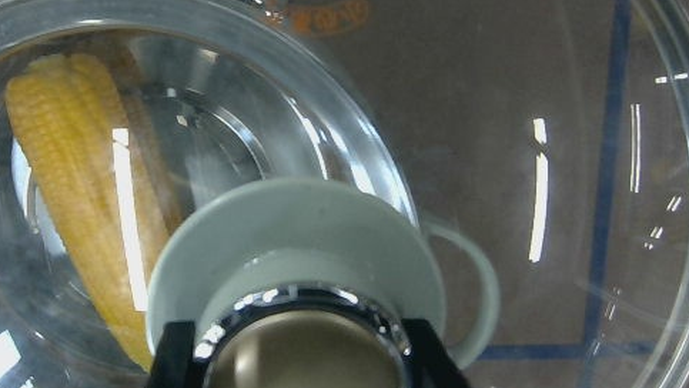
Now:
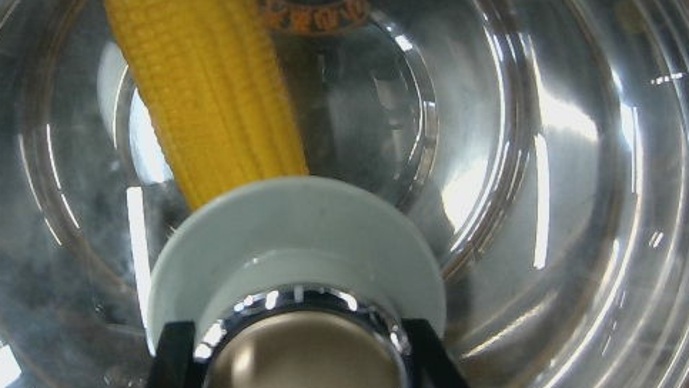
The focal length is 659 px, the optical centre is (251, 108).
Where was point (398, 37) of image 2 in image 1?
[241, 131]
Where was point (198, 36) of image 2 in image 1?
[70, 137]
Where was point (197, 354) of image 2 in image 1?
moved
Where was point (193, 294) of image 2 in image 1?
moved
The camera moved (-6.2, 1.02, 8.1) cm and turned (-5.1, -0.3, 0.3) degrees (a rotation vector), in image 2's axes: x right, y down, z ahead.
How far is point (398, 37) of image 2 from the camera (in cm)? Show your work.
Same point in image 1: (241, 131)
Lens distortion: small
Corrected for the turn = (241, 131) rotated by (5.1, 0.3, -0.3) degrees = (244, 72)
Parallax in x = 244 - 398 = -154 px
Pixels from centre = 244 - 251 = -7 px
Depth = (focal length * move right - pixels from centre * move ahead) / parallax = (659 * (-6.2) - (-7) * 8.1) / (-154) = (-4085.8 - (-56.7)) / (-154) = -4029.1 / (-154) = 26.2 cm
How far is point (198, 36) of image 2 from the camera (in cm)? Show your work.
Same point in image 1: (70, 137)
Lens distortion: small
Corrected for the turn = (70, 137) rotated by (5.1, 0.3, -0.3) degrees = (74, 79)
Parallax in x = 74 - 198 = -124 px
Pixels from centre = 74 - 251 = -177 px
Depth = (focal length * move right - pixels from centre * move ahead) / parallax = (659 * (-6.2) - (-177) * 8.1) / (-124) = (-4085.8 - (-1433.7)) / (-124) = -2652.1 / (-124) = 21.4 cm
